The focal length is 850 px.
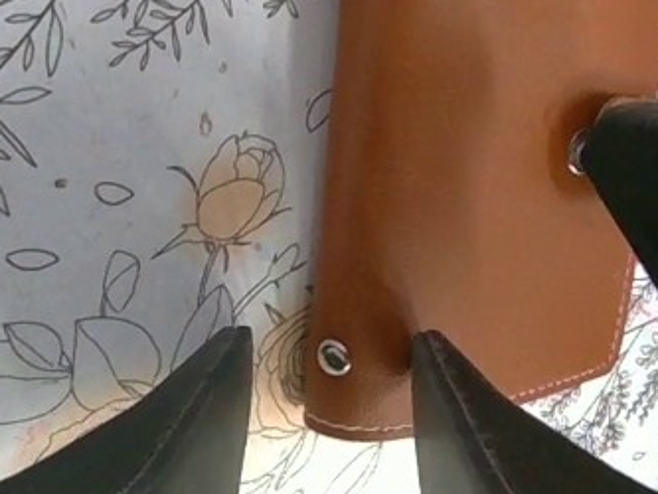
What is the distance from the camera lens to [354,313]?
152 millimetres

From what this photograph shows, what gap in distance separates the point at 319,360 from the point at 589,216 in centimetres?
6.4

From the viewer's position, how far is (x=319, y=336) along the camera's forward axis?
6.12 inches

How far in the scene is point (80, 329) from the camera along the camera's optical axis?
0.442 ft

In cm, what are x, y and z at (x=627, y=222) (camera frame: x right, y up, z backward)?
(4.3, 0.4, -12.1)

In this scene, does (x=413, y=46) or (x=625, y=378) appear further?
(x=625, y=378)

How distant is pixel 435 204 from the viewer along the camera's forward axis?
0.15 meters

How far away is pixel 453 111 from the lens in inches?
5.79

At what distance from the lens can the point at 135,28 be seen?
127mm

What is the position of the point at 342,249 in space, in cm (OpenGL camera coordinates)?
(0.2, 0.0, -15.0)

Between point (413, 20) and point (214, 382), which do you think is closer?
point (214, 382)

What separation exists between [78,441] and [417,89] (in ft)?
0.26

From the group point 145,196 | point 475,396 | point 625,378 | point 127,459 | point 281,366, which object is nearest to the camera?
point 127,459

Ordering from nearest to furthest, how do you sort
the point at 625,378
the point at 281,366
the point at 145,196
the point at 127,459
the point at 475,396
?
the point at 127,459 → the point at 475,396 → the point at 145,196 → the point at 281,366 → the point at 625,378

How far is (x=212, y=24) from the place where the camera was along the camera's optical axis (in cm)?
13.4

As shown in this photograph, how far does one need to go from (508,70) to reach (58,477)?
104 millimetres

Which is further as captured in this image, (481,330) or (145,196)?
(481,330)

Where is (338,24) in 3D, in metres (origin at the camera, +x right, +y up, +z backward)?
(0.002, 0.037, -0.142)

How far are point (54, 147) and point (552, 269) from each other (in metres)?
0.10

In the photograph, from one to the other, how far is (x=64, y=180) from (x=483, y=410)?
0.228 ft

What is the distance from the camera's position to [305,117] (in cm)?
14.8

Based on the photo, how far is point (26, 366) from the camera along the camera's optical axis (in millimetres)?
132

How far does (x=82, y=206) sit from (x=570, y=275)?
0.10 meters
